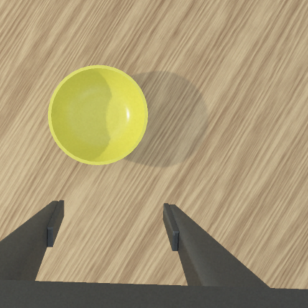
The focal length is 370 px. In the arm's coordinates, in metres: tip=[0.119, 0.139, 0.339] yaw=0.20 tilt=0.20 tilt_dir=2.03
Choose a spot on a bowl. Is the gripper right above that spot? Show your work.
Bowl: at (97, 115)
Where the gripper would land: (127, 167)
Error right in the picture: about -0.031 m
Error up in the picture: about 0.053 m
Picture right, in the arm's axes = (cos(yaw), sin(yaw)) = (cos(0.20), sin(0.20)) = (0.980, 0.199)
Picture up, in the arm's axes = (-sin(yaw), cos(yaw)) = (-0.199, 0.980)
Move = error right * picture right + error up * picture up = -0.031 * (0.980, 0.199) + 0.053 * (-0.199, 0.980) = (-0.041, 0.046) m
Target = tip + move = (0.119, 0.139) + (-0.041, 0.046) = (0.078, 0.185) m
Distance to move = sqrt((-0.041)^2 + 0.046^2) = 0.062 m
Lined up (within 0.02 m)? 0.062 >= 0.02, so no
